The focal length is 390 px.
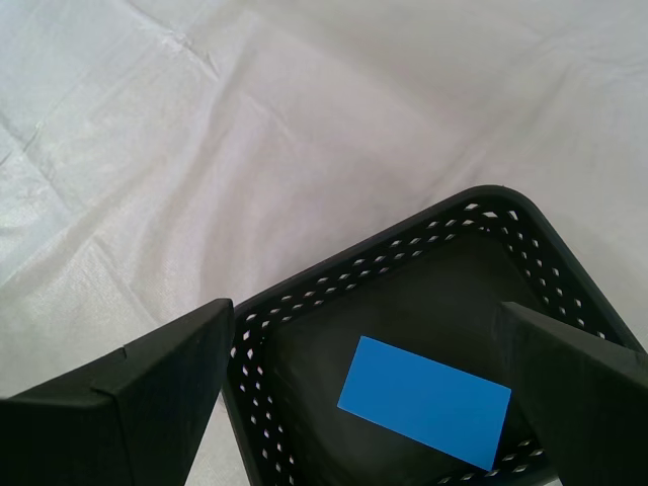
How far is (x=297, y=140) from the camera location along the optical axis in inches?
12.61

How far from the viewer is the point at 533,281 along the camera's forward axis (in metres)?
0.241

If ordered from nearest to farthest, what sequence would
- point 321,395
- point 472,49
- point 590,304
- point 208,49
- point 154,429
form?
point 154,429
point 590,304
point 321,395
point 472,49
point 208,49

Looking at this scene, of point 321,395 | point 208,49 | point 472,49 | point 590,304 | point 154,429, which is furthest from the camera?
point 208,49

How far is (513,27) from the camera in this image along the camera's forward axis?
12.27 inches

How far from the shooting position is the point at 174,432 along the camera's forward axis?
0.074 m

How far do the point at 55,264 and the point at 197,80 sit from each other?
0.206 m

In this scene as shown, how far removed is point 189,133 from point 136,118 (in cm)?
6.4

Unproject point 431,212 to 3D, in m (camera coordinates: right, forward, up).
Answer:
(0.056, 0.218, 0.018)

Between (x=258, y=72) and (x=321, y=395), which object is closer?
(x=321, y=395)

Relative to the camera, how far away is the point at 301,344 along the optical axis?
265mm

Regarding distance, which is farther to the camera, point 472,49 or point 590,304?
point 472,49

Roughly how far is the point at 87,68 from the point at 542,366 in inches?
19.12

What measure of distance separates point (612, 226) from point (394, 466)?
203 millimetres

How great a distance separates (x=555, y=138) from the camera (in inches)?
10.81

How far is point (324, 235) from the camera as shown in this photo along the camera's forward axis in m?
0.289

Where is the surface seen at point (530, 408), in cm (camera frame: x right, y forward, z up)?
(4.6, 8.9, -3.7)

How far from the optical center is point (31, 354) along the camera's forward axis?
1.014 ft

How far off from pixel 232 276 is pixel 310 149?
0.118 m

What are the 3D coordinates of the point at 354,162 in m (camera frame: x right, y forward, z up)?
(0.019, 0.303, 0.064)

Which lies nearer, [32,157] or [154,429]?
[154,429]

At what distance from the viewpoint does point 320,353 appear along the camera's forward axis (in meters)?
0.261

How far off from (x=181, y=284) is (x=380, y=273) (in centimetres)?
15.2
